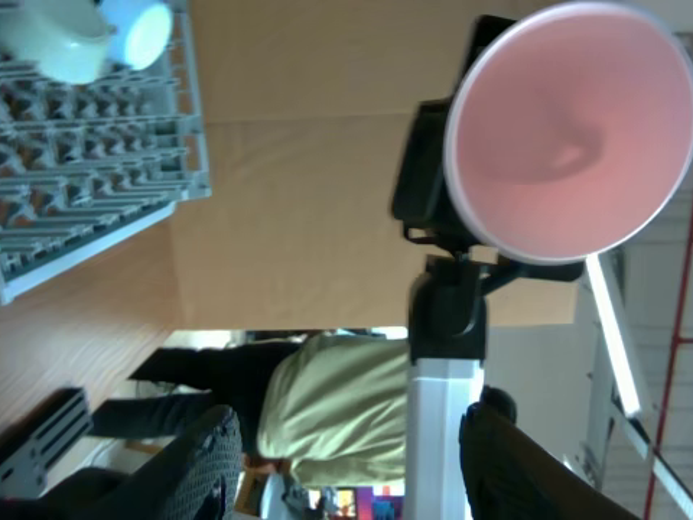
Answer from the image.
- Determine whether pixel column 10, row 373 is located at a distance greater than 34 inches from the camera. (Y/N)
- N.
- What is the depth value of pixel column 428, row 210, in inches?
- 10.1 inches.
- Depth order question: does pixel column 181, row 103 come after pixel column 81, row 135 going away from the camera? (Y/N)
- Y.
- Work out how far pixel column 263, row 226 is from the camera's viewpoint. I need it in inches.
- 34.9 inches.
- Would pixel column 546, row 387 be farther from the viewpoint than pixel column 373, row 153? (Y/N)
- Y.
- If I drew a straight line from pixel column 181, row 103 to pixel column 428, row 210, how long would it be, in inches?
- 26.6 inches.
